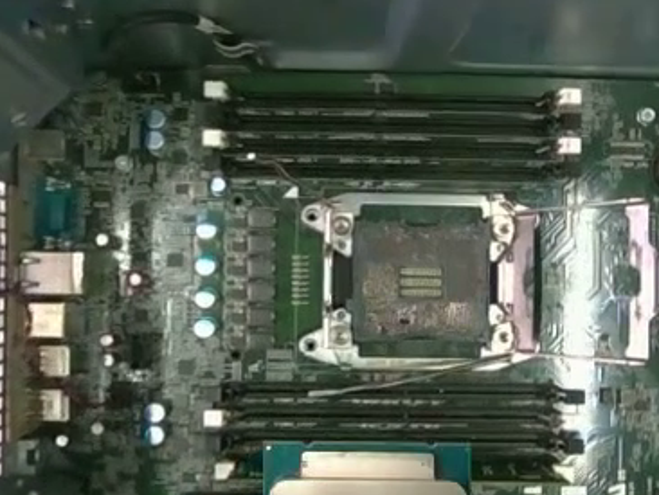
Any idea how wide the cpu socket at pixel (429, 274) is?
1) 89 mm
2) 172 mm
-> 1)
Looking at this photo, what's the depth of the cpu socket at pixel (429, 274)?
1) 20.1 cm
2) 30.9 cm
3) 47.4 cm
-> 2)
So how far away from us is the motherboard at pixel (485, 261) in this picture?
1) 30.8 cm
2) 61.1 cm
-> 1)
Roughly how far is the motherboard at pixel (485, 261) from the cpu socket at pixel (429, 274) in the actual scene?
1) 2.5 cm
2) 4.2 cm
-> 1)
